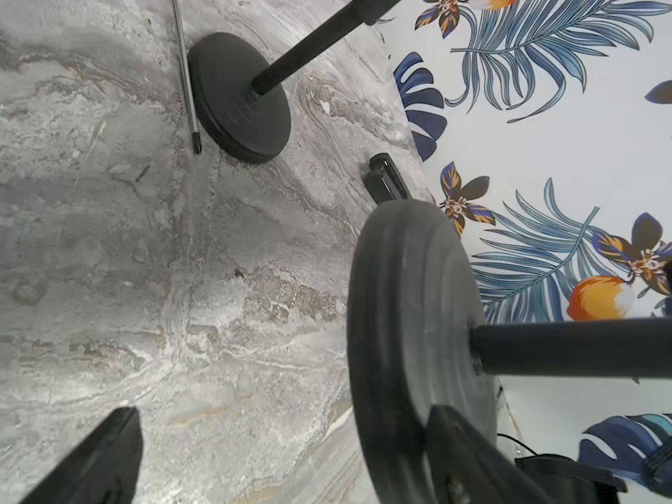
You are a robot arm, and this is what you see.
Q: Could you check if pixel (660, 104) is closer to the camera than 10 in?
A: no
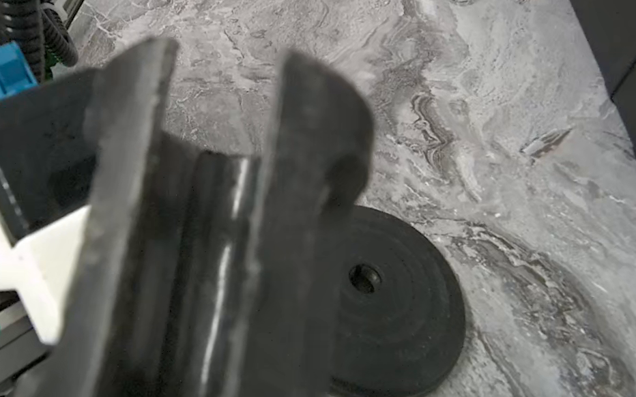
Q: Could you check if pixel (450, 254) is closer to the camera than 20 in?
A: yes
